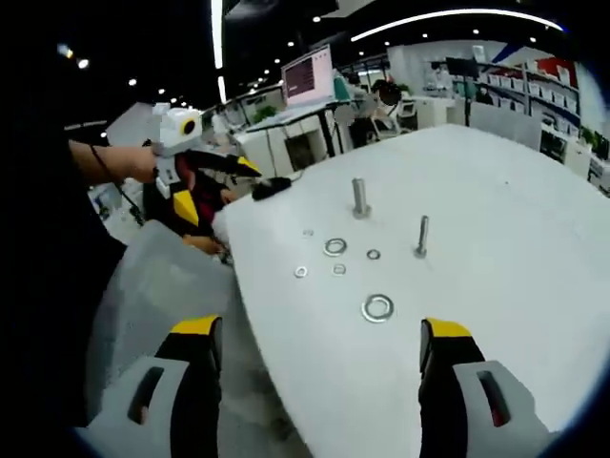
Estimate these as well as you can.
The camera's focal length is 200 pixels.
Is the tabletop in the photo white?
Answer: Yes, the tabletop is white.
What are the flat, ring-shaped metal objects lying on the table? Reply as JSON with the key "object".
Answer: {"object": "washers"}
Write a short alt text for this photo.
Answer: A wide-angle view from a gripper shows metal hardware laid out on a white table in a busy indoor workspace.
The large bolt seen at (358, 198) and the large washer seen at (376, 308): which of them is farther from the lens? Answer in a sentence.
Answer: The more distant is the large bolt.
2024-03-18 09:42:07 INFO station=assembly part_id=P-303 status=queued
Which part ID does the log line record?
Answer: The log line records part ID P-303.
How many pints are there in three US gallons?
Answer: There are 24 US pints in three US gallons.
